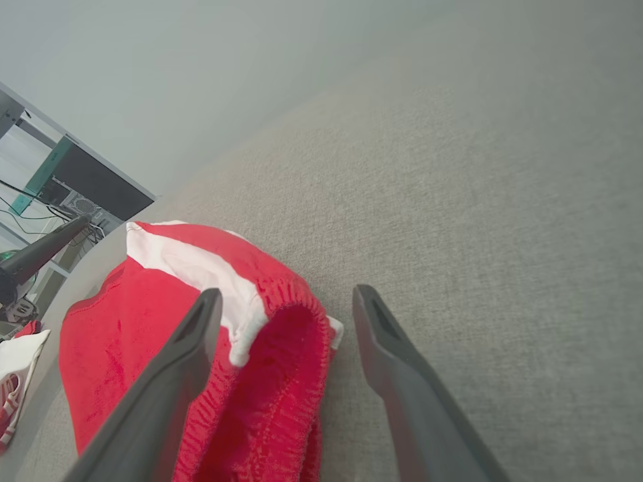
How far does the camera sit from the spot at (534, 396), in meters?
Its depth is about 0.12 m.
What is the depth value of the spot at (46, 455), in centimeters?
Roughly 25 cm from the viewpoint.
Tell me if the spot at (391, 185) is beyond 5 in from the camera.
yes
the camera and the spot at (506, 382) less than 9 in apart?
yes
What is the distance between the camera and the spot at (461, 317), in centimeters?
The camera is 14 cm from the spot at (461, 317).
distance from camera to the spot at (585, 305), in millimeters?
Roughly 123 mm from the viewpoint.
